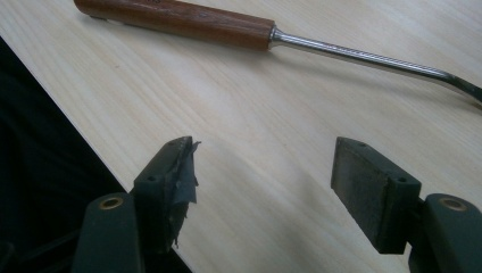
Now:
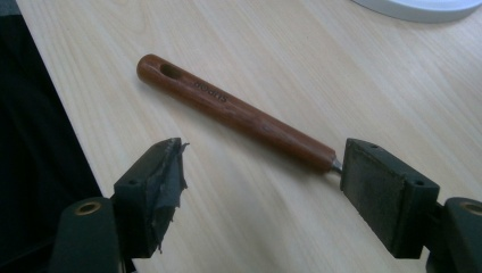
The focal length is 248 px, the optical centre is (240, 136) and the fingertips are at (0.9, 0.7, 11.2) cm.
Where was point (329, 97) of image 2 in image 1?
out of view
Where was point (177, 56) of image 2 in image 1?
out of view
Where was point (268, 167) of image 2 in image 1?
[223, 63]
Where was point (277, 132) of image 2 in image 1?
[214, 15]
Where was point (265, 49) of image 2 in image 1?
out of view
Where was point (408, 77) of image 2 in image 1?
out of view
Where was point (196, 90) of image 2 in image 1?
[130, 0]
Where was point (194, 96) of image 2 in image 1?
[129, 5]
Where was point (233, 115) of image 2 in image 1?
[170, 12]
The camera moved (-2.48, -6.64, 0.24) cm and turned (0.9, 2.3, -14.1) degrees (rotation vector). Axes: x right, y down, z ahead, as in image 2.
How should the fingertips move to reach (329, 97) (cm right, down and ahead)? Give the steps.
Same point in image 1: out of view, so can't triangulate
Estimated depth ≈ 17.4 cm
Right of the camera = (x − centre x) × depth ÷ focal length = (329 − 240) × 17.4 ÷ 248 = 6.2 cm
Down from the camera = (y − centre y) × depth ÷ focal length = (97 − 136) × 17.4 ÷ 248 = -2.7 cm
Offset = (right, down, depth) − fingertips = (6.2, -2.7, 17.4) − (0.9, 0.7, 11.2) = (5.3, -3.4, 6.2) cm
Would closing now pinch that exact spot? no
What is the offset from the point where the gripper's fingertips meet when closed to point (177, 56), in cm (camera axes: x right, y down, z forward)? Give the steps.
Same point in image 1: out of view, so can't triangulate
Estimated depth ≈ 17.1 cm
Right of the camera = (x − centre x) × depth ÷ focal length = (177 − 240) × 17.1 ÷ 248 = -4.3 cm
Down from the camera = (y − centre y) × depth ÷ focal length = (56 − 136) × 17.1 ÷ 248 = -5.5 cm
Offset = (right, down, depth) − fingertips = (-4.3, -5.5, 17.1) − (0.9, 0.7, 11.2) = (-5.2, -6.2, 5.9) cm
Would closing now pinch that exact spot? no
